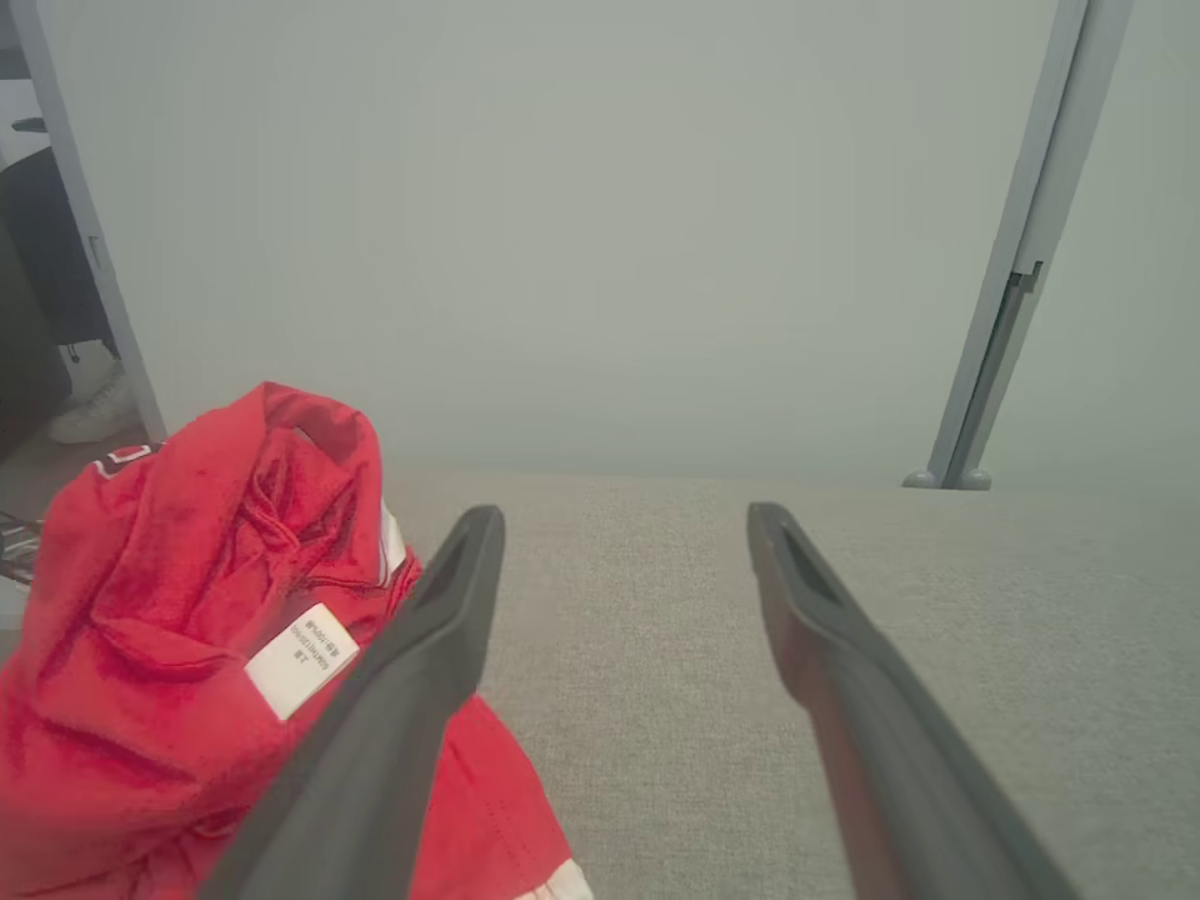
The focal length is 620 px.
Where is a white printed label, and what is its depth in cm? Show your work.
Pixel: (311, 648)
Opposite edges: (262, 694), (340, 625)
Size in pixels = sqrt((340 - 262)^2 + (694 - 625)^2) = 104 px
Real size: about 3.2 cm
Distance = focal length * real size / size in pixels = 620 * 3.2 / 104 = 19.1 cm
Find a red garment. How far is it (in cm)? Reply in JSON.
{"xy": [71, 791], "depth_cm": 18.3}
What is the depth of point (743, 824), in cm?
23.3
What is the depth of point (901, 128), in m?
0.595
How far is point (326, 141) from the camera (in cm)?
59.3
